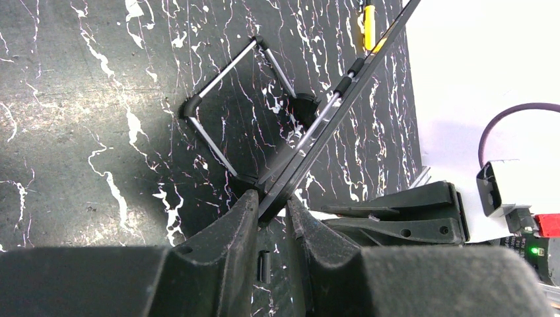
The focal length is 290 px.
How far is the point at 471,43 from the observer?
0.670 m

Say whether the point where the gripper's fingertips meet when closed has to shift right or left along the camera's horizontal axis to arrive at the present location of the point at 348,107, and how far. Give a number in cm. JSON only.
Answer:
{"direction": "right", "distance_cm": 4.6}

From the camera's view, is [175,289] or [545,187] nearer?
[175,289]

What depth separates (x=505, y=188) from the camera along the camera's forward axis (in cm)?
23.2

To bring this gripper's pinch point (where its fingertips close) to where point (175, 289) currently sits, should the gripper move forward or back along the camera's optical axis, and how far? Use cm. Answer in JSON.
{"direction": "back", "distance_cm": 11.0}

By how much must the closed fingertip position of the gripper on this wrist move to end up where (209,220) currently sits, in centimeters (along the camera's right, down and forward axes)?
(-7.1, 4.8, 17.0)

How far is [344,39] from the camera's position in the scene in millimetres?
512

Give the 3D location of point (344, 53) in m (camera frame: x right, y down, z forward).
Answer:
(0.125, -0.195, 0.513)

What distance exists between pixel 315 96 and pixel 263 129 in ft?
0.376

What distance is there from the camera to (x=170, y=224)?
28.8 centimetres

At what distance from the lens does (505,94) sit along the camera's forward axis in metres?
0.664

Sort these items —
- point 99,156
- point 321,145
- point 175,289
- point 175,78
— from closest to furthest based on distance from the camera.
point 175,289
point 321,145
point 99,156
point 175,78

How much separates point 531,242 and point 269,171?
0.925 feet

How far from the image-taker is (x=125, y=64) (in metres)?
0.254

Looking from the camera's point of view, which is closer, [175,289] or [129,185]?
[175,289]

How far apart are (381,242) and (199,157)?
21.4 cm

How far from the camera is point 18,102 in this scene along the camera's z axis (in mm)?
204

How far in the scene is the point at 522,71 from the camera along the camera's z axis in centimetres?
63.0

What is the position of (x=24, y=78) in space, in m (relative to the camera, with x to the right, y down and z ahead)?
(-0.184, -0.061, 0.206)

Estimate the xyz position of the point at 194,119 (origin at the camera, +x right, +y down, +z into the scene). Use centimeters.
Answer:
(-8.4, -4.4, 29.8)

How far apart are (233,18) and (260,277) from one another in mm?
325

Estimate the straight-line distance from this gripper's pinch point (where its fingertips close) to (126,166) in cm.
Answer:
17.1

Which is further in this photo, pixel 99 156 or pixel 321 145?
pixel 99 156

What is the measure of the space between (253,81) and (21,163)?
24.5 cm

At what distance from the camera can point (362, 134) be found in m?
0.567

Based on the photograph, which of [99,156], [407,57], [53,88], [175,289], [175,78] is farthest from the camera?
[407,57]

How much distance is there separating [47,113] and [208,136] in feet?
0.467
